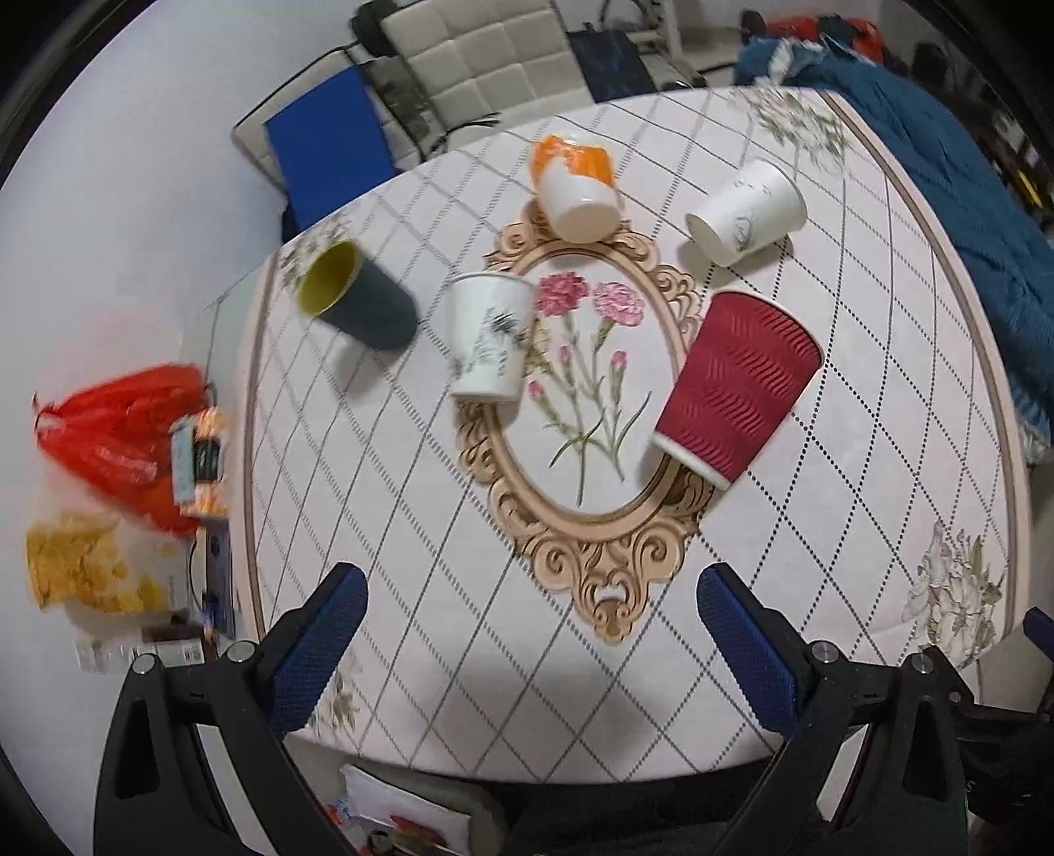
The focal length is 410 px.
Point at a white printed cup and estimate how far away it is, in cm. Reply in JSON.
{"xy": [491, 336], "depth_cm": 27.4}
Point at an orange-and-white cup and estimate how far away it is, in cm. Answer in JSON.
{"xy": [576, 187], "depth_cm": 26.8}
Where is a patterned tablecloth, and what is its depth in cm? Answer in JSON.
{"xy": [421, 500], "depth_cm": 33.5}
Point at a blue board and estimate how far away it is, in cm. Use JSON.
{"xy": [329, 152], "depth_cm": 69.7}
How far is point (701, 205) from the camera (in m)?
0.25
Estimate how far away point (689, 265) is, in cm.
29.6
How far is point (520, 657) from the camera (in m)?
0.29
